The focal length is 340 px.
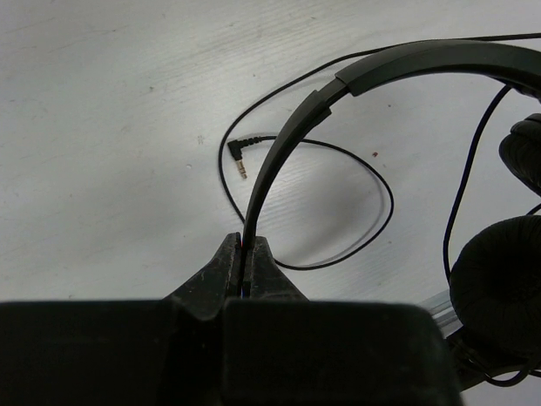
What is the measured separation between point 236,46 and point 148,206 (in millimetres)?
125

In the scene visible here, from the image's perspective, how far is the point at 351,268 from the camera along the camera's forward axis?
0.287 m

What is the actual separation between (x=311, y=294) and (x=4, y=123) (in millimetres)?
247

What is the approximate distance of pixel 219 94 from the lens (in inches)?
9.16

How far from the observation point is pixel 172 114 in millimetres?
228

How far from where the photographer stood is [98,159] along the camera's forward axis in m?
0.222

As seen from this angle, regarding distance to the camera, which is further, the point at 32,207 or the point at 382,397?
the point at 32,207

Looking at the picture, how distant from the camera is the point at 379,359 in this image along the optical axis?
3.1cm

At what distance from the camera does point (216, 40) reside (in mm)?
225

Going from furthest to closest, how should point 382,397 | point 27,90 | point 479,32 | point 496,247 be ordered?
point 479,32 → point 27,90 → point 496,247 → point 382,397

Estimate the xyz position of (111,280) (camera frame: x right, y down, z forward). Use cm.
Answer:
(-11.4, 5.6, 24.1)

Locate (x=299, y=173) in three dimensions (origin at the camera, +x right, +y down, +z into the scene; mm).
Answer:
(21, -22, 259)

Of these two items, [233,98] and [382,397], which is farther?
[233,98]

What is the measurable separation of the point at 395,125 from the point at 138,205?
0.203m

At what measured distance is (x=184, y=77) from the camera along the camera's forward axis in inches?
8.85

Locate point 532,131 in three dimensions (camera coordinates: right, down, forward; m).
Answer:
(0.095, -0.026, 0.126)

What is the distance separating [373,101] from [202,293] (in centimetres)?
22.3

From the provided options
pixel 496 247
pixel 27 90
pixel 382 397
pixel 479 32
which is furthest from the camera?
pixel 479 32

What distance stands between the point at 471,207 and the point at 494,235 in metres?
0.156

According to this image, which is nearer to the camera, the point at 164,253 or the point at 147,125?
the point at 147,125

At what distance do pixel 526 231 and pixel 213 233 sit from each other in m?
0.185

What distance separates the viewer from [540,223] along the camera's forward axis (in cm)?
15.7

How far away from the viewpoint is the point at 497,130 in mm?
293
